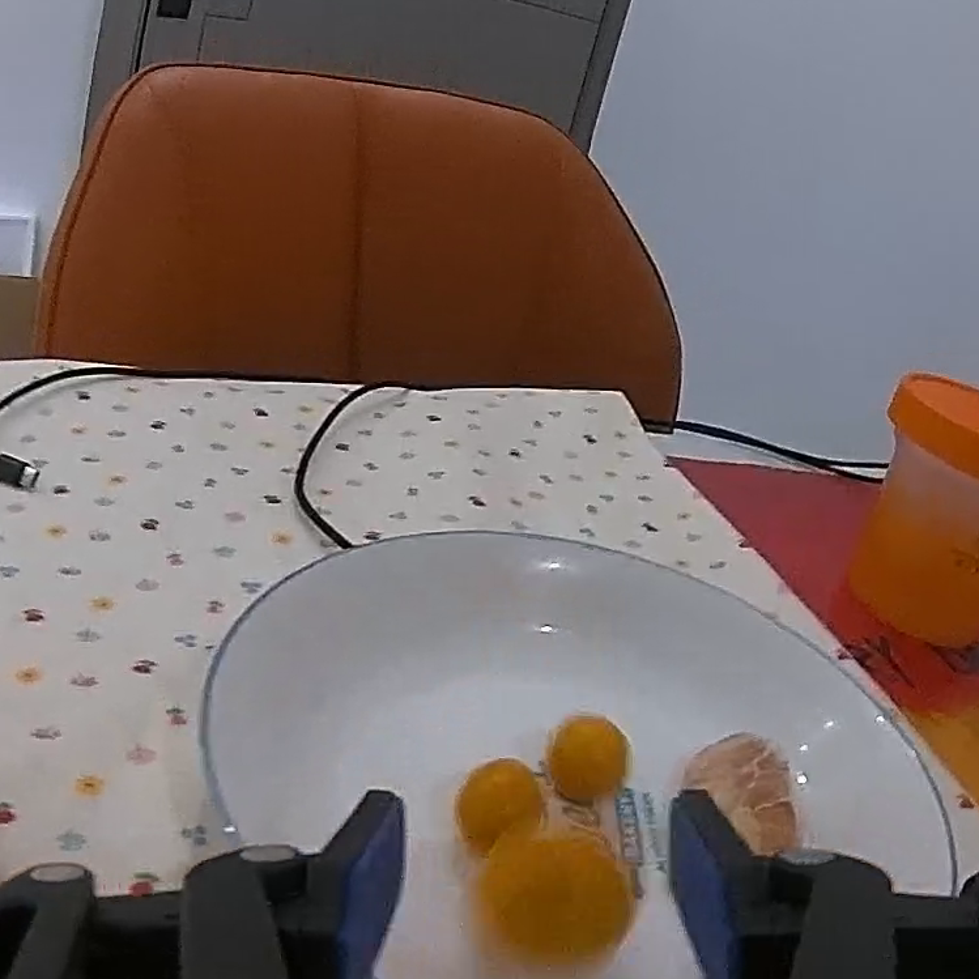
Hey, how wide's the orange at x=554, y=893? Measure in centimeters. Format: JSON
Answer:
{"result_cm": 3.2}
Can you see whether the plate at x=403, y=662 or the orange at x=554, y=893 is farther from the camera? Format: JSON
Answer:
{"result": "plate"}
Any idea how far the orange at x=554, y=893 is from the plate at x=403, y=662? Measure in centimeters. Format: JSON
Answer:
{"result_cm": 12.0}
